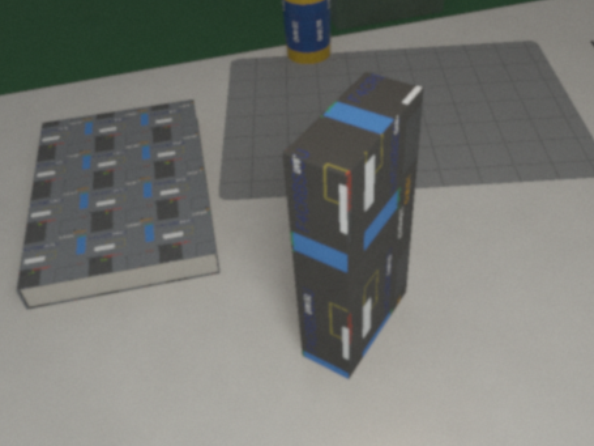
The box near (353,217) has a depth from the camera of 35.0 centimetres.
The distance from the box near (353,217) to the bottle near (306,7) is 42.1 centimetres.
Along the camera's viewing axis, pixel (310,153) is 33.6 centimetres out.
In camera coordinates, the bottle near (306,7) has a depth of 70.2 centimetres.
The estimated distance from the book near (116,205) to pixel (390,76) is 34.0 centimetres.
